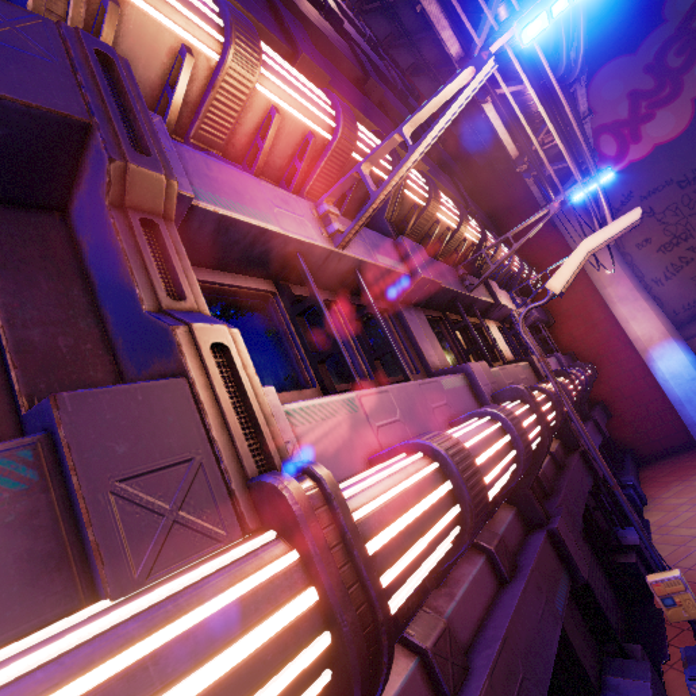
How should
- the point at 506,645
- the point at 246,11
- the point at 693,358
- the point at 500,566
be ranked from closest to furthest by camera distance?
the point at 506,645, the point at 500,566, the point at 246,11, the point at 693,358

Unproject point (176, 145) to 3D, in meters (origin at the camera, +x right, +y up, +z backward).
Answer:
(-1.37, 1.61, -3.54)

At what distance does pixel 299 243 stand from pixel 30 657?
12.6 ft

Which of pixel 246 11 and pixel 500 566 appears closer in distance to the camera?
pixel 500 566

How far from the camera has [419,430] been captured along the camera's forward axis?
14.0 ft

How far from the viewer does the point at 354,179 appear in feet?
16.2

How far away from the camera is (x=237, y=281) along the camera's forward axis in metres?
4.15

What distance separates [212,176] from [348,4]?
65.7ft

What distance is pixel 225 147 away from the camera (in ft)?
16.0

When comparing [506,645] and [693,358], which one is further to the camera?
[693,358]

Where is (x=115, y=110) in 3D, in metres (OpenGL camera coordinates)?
(-1.30, 1.33, -2.49)

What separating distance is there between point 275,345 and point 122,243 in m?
2.24

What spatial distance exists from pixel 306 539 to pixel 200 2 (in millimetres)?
4620

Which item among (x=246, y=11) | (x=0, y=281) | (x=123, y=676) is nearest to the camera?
(x=123, y=676)

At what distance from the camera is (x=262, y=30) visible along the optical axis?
23.9 feet

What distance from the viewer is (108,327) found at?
237cm

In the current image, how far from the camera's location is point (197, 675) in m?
1.25

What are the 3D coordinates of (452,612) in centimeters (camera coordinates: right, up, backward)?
(91, -231, -366)

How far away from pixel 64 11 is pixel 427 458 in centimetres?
400

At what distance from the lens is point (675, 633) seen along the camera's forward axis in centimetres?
719

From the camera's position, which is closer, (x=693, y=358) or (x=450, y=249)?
(x=450, y=249)

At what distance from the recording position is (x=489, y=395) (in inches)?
245

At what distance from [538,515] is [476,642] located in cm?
269
